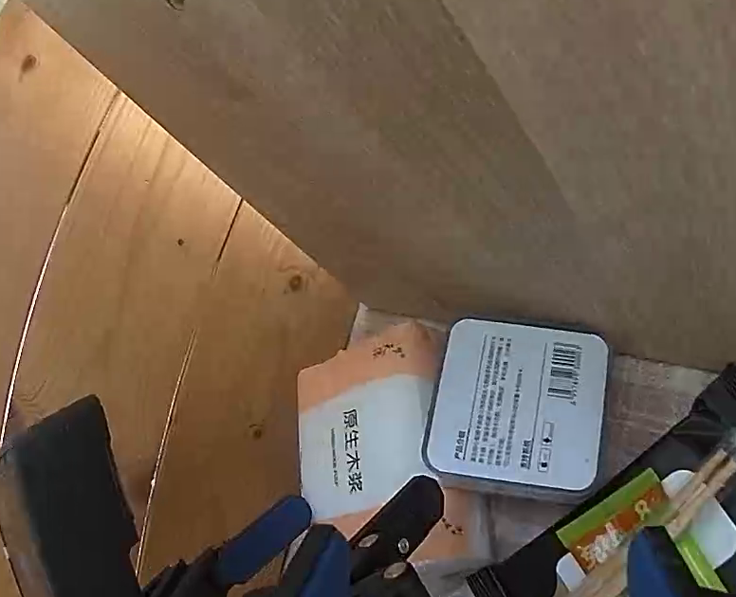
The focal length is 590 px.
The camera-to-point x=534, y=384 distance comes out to 22.4 centimeters.
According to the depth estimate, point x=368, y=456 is 25.8 centimeters from the camera.
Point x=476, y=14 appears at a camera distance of 11.1 centimeters.
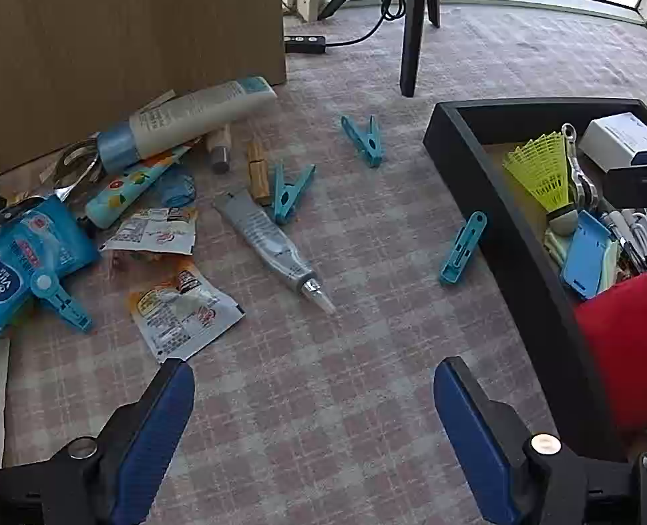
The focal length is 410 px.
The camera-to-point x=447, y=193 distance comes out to 31.5 centimeters.
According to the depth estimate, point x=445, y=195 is 31.4 centimeters from the camera.
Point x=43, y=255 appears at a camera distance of 23.1 centimeters.
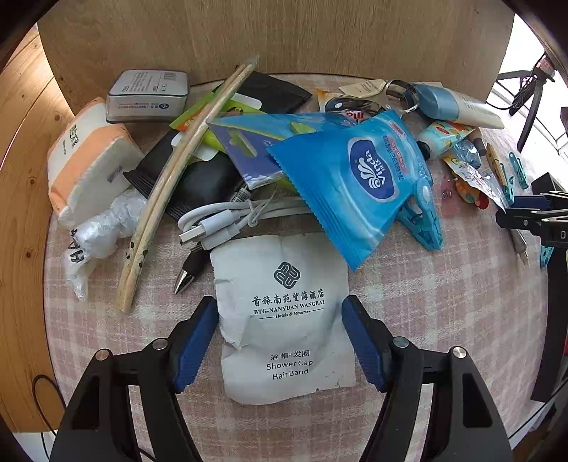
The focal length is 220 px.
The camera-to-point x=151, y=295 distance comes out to 11.5 centimeters.
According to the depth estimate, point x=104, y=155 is 10.3 centimeters from the camera.
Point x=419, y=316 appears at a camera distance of 11.2 centimeters.
